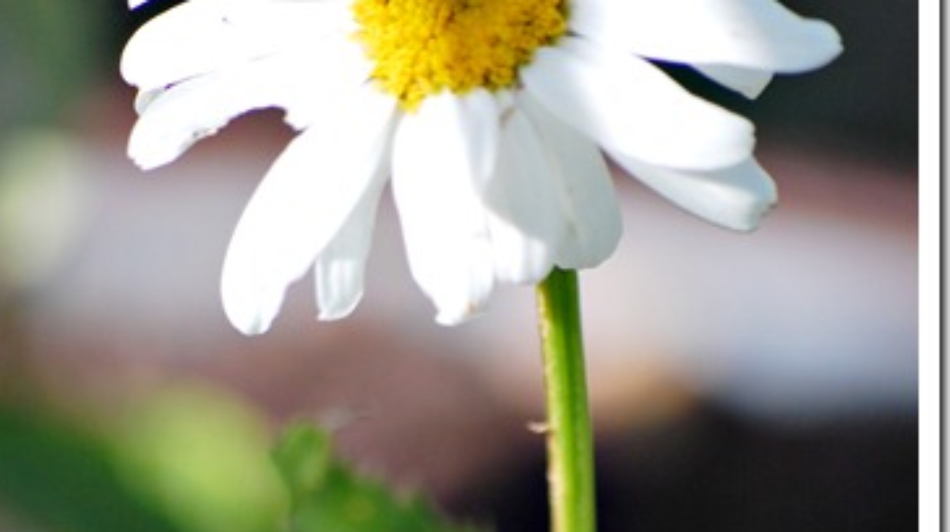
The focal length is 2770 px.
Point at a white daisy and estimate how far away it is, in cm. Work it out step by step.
Position in the image: (463, 22)
Edges: (123, 58), (828, 27)
Size in the image = sqrt((828 - 123)^2 + (58 - 27)^2) = 706 px
Physical size: about 6.7 cm
Distance from the camera = focal length * physical size / size in the image = 2770 * 6.7 / 706 = 26.3 cm
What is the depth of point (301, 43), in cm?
26.7
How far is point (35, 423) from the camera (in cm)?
38.6
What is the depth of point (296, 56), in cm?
26.6
